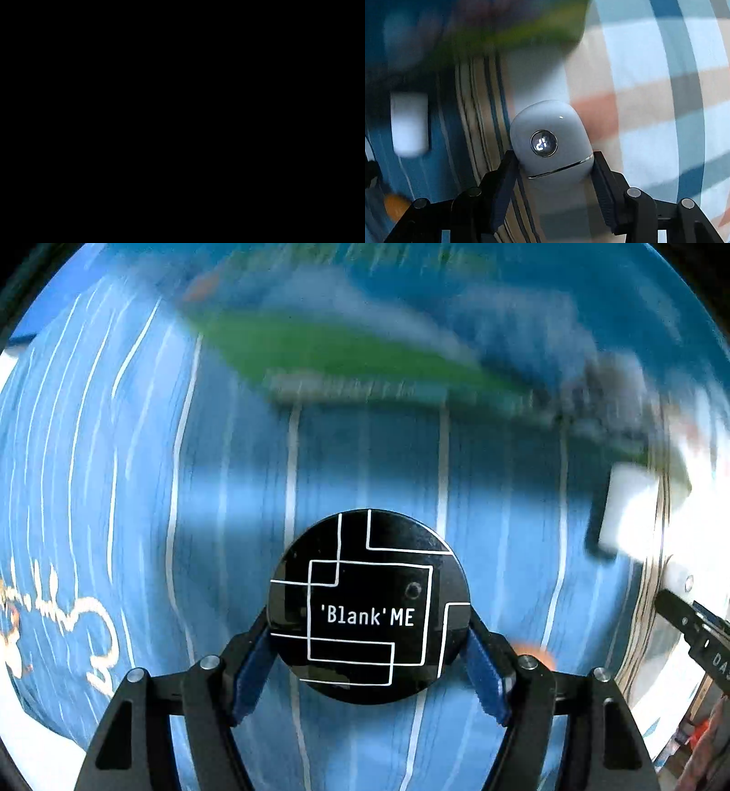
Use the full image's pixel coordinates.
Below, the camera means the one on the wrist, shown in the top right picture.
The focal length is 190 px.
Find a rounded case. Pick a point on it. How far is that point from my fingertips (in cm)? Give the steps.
Where the fingertips would meet: at (554, 159), depth ≈ 12.9 cm
Rounded case: at (550, 141), depth ≈ 10.1 cm
Ahead = object depth - fingertip depth = 10.1 - 12.9 = -2.8 cm
Right of the fingertips ≈ -0.3 cm
Down from the fingertips ≈ -1.8 cm
Distance = √(ahead² + right² + down²) = √((-2.8)² + (-0.3)² + (-1.8)²) = 3.3 cm
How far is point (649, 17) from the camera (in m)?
0.107
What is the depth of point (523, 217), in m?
0.119
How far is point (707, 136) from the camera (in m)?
0.107
